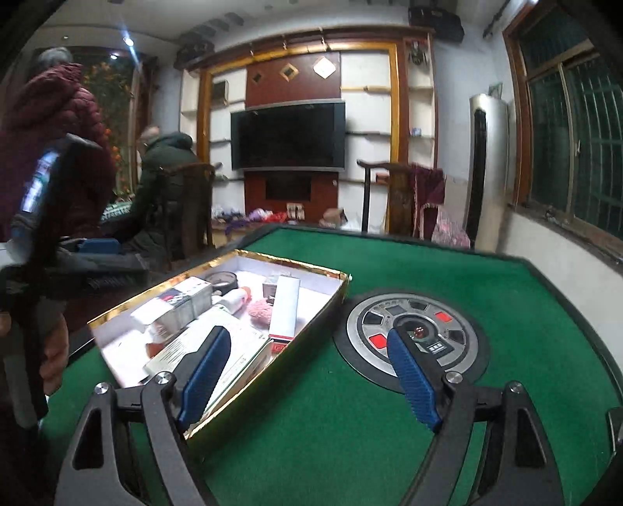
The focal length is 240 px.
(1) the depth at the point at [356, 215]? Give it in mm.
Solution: 2294 mm
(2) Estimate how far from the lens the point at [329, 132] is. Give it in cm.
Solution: 197 cm
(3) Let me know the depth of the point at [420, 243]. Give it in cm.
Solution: 65 cm
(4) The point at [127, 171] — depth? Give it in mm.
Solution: 2307 mm
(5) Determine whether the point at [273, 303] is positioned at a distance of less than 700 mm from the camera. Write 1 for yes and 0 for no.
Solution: 1
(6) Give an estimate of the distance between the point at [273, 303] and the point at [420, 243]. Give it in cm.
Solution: 53 cm
